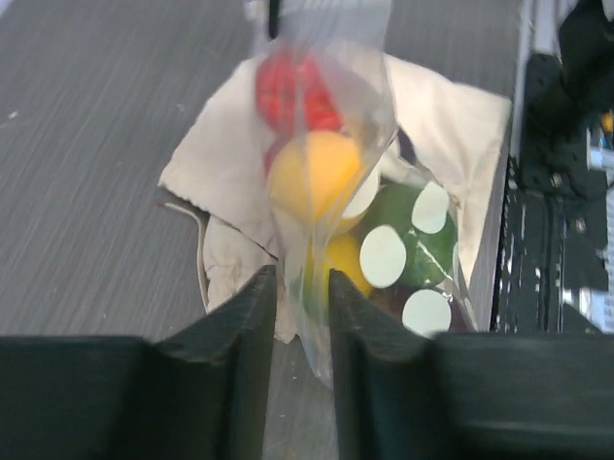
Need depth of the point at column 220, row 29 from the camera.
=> Around 51.5 centimeters.
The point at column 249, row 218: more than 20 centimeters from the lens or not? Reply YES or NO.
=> YES
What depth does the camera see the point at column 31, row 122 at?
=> Looks like 46.5 centimeters.
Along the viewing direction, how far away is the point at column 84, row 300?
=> The point at column 84, row 300 sits about 38.6 centimeters away.
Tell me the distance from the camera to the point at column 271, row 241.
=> Approximately 35.5 centimeters.
